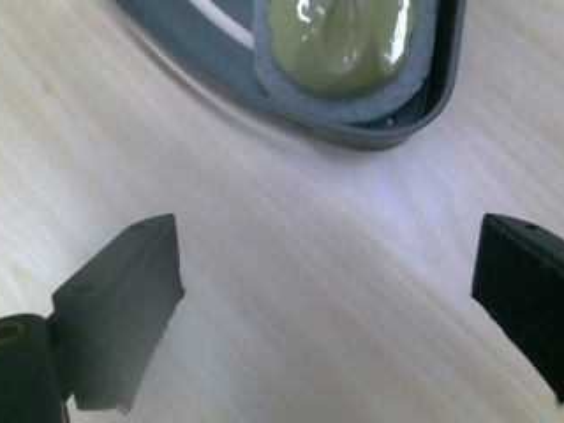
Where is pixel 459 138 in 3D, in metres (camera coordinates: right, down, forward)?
(0.088, -0.036, 0.188)

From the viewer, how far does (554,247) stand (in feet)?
0.249

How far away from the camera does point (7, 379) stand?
54mm

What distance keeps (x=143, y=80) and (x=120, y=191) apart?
5.9 centimetres

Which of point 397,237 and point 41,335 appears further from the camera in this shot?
point 397,237

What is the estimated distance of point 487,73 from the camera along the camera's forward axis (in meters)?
0.186

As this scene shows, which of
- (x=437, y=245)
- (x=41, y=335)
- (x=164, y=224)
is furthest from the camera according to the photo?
(x=437, y=245)

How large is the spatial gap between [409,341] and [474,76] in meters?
0.137

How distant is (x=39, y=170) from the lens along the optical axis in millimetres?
205

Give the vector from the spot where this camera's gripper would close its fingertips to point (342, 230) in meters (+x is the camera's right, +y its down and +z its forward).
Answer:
(0.019, 0.003, 0.082)

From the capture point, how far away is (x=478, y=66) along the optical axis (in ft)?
0.610

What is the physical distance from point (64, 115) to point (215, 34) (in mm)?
90

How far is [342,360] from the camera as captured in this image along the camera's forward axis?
196mm

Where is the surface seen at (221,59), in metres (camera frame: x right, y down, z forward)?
(-0.031, -0.077, 0.194)

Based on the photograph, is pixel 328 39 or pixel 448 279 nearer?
pixel 328 39

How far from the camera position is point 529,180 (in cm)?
18.6

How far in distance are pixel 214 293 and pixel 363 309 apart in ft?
0.254

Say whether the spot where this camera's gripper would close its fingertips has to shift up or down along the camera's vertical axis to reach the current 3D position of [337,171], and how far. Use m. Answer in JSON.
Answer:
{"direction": "up", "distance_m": 0.026}

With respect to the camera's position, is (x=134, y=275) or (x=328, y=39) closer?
(x=134, y=275)

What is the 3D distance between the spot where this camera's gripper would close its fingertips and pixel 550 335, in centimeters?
5.9

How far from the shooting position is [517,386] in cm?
19.1

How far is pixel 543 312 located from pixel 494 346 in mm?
138

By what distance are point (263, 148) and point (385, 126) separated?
0.061 m

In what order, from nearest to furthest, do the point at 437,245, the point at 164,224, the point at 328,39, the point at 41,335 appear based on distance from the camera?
the point at 41,335 < the point at 164,224 < the point at 328,39 < the point at 437,245

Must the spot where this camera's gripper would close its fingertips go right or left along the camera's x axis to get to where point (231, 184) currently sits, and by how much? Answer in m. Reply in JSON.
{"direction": "left", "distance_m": 0.037}

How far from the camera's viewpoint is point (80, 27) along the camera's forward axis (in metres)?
0.201

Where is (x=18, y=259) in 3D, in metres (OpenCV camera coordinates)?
(-0.141, 0.026, 0.207)
